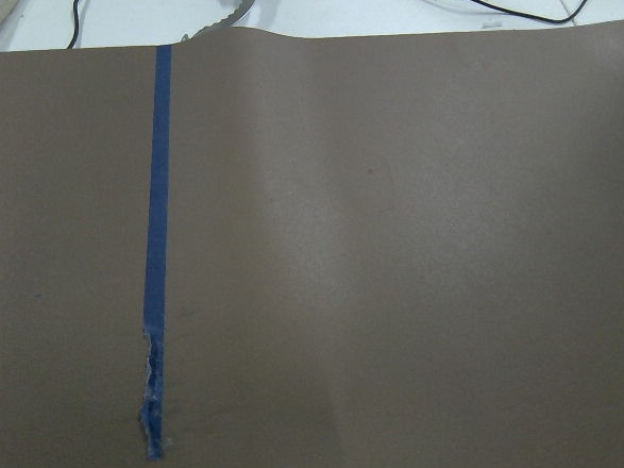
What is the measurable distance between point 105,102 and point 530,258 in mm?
267

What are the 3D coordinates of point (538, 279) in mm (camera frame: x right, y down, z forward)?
(120, 24, 261)

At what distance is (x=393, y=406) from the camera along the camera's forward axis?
0.736 ft

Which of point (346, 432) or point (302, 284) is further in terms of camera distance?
point (302, 284)

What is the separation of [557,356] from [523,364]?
18 millimetres

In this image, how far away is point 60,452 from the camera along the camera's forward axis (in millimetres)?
209

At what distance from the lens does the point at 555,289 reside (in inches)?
10.15

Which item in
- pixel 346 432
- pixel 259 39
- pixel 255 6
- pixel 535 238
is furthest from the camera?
pixel 255 6

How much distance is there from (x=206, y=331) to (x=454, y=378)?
0.120 metres

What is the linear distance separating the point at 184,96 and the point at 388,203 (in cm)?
14.6

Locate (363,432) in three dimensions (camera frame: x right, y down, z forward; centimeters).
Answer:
(2.3, 8.8, 21.8)

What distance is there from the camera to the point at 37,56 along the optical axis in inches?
12.83

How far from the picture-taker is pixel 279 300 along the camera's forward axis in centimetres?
24.8

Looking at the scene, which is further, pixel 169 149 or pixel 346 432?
pixel 169 149

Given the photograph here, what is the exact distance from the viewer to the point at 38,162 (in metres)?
0.283

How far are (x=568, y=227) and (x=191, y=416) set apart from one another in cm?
22.3

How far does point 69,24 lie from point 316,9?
249mm

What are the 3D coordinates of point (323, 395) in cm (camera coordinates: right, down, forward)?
(0.5, 7.4, 22.6)

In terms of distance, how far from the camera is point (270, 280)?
9.95 inches

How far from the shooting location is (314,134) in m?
0.303

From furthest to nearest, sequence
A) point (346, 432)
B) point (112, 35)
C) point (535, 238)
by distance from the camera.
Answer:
point (112, 35) > point (535, 238) > point (346, 432)

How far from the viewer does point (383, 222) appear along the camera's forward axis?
273 mm

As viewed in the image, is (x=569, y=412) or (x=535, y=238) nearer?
(x=569, y=412)
